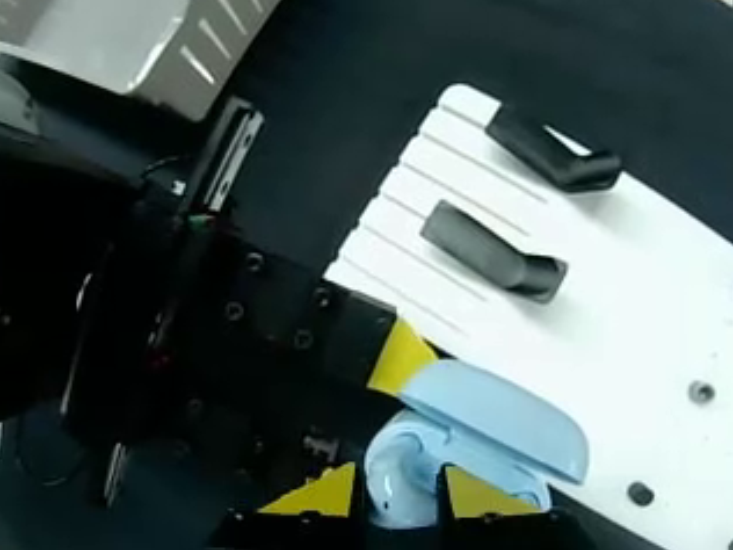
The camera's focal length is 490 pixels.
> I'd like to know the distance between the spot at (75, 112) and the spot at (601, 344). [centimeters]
around 41.9cm
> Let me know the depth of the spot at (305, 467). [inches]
around 5.0in
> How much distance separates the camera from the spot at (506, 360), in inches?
around 9.1in
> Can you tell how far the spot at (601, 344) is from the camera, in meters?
around 0.221m
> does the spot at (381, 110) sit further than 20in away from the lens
no
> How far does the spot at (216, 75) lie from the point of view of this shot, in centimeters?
around 29.2cm
